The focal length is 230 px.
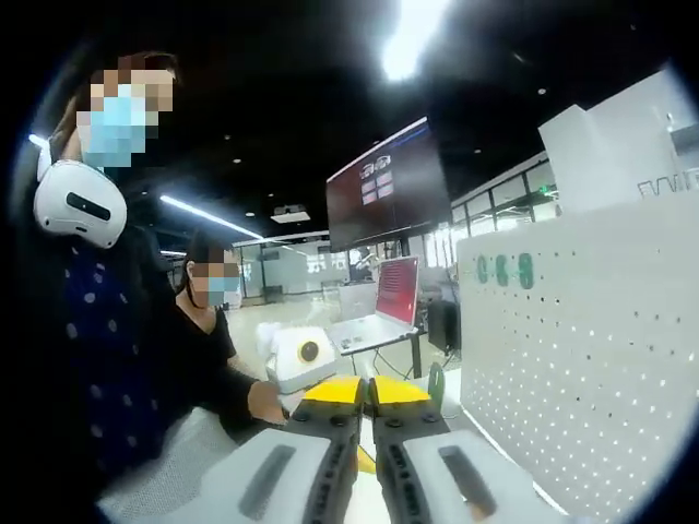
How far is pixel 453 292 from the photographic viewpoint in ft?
9.620

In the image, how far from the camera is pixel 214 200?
367.1 centimetres

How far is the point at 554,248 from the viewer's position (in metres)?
0.187

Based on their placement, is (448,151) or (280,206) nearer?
(448,151)

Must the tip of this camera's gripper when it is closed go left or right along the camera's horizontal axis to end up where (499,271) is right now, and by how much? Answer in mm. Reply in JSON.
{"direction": "right", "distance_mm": 184}

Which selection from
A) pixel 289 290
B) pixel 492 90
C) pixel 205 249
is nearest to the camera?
pixel 205 249

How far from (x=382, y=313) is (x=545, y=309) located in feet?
2.510

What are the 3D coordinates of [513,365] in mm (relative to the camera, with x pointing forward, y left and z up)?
(263, -217, -140)

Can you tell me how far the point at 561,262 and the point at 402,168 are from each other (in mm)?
584

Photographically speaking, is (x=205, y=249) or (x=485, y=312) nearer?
(x=485, y=312)

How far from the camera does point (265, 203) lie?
4242 millimetres

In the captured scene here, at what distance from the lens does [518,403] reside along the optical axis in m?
0.238

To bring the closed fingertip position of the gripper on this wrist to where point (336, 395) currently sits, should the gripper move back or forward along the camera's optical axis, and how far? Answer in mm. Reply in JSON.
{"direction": "back", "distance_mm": 45}

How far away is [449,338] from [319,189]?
10.493 feet

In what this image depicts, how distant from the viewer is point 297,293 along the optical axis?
4969 millimetres

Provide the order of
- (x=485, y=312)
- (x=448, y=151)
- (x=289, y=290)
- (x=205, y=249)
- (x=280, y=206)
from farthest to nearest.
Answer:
(x=289, y=290) > (x=280, y=206) > (x=448, y=151) > (x=205, y=249) > (x=485, y=312)

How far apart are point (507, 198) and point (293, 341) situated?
14.552 feet

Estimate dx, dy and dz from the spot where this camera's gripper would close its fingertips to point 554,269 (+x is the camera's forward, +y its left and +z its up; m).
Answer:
(0.062, -0.196, 0.055)

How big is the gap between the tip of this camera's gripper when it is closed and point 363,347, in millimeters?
564

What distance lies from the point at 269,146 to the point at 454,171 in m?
2.900

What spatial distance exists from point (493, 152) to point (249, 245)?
552.6cm

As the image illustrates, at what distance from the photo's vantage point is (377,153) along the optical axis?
745mm

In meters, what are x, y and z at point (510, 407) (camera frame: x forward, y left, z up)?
(0.254, -0.224, -0.213)

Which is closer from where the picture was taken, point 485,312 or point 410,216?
point 485,312

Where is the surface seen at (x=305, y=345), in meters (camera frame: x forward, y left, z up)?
(0.224, 0.061, -0.079)

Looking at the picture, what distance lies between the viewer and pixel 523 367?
0.783 ft

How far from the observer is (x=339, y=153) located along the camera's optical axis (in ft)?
9.521
